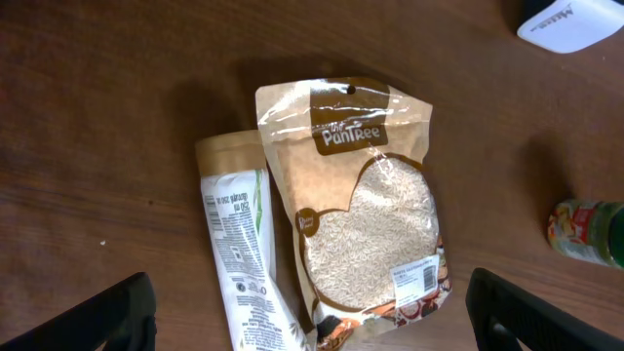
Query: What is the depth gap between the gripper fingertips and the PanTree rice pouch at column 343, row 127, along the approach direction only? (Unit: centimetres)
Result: about 19.3 centimetres
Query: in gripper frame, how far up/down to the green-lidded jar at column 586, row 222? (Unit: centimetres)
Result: down: 11.4 centimetres
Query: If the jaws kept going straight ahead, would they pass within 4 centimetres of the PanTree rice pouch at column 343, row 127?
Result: yes
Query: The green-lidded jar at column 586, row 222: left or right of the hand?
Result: right
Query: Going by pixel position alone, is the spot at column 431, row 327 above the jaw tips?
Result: no
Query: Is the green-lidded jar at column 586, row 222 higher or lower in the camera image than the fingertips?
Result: higher
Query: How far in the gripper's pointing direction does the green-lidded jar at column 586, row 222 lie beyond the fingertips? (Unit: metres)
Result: about 0.201 metres
